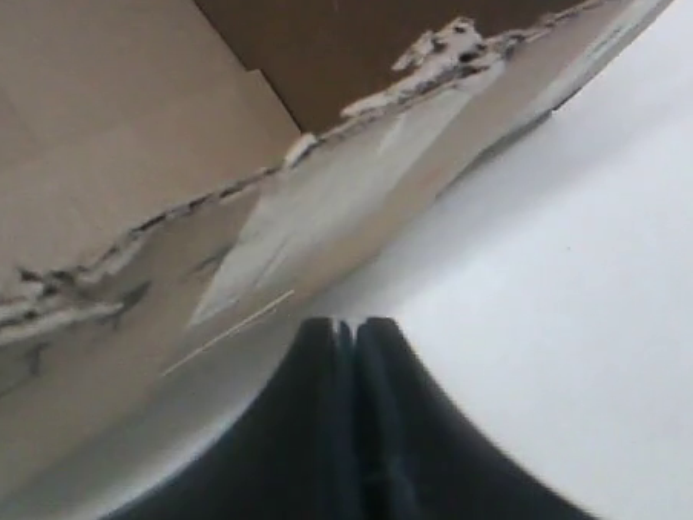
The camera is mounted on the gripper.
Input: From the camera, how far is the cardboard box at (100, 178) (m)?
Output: Around 0.314 m.
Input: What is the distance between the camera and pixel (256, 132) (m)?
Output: Around 0.346 m.
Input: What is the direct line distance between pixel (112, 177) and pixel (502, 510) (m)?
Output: Around 0.277 m.
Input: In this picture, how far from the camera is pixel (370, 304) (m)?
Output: Around 0.339 m.
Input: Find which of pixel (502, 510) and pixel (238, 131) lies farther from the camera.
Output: Pixel (238, 131).
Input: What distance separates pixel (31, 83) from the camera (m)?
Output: Around 0.322 m.
